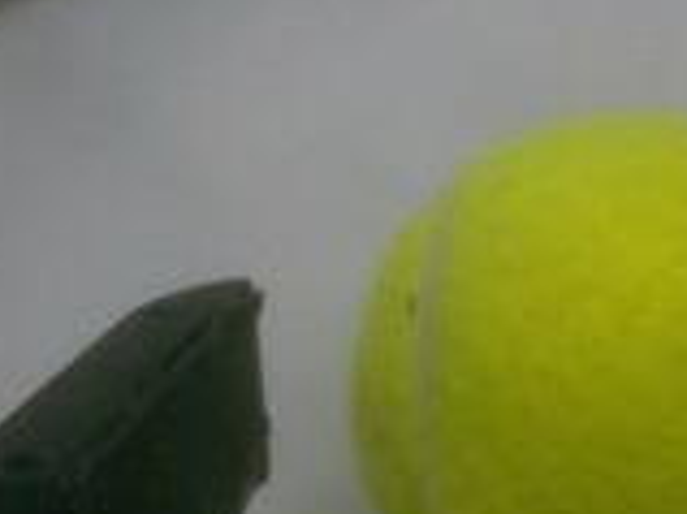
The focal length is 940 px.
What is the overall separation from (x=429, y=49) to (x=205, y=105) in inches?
1.92

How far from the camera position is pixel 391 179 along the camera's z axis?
0.184m

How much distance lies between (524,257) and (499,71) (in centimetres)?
11.9

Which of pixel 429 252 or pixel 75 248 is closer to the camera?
pixel 429 252

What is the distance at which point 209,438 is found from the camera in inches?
3.22

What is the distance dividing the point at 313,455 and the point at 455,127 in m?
0.076

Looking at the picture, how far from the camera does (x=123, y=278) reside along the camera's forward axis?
0.178 m

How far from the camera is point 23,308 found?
17.6 centimetres

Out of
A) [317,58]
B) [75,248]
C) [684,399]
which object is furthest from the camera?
[317,58]

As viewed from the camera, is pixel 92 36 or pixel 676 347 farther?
pixel 92 36

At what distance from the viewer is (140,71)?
8.37 inches

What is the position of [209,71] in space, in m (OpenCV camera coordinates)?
(-0.027, -0.040, 0.210)

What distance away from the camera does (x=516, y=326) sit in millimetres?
87

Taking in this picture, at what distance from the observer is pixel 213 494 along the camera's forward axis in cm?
8.4

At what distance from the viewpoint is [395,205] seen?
18.0 centimetres

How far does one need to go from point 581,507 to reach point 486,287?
0.023 m

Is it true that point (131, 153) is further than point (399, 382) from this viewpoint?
Yes

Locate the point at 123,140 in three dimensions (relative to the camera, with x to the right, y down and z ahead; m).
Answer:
(-0.042, -0.023, 0.200)

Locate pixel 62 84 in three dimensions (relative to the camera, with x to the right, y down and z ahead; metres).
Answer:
(-0.057, -0.036, 0.213)

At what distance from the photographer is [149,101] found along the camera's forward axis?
20.6 centimetres

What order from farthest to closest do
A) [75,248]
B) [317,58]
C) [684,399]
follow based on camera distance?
[317,58] > [75,248] > [684,399]

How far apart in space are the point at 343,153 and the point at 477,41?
43mm

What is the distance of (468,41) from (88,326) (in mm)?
98
